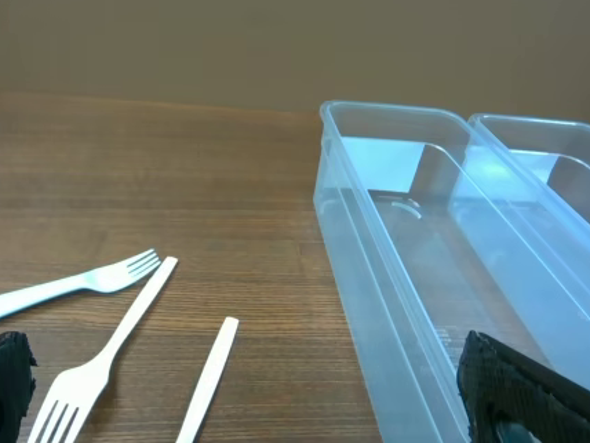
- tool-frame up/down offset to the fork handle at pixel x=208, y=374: 6 in down
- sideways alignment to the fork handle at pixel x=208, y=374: 1 in left
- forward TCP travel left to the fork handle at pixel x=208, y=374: 5 in
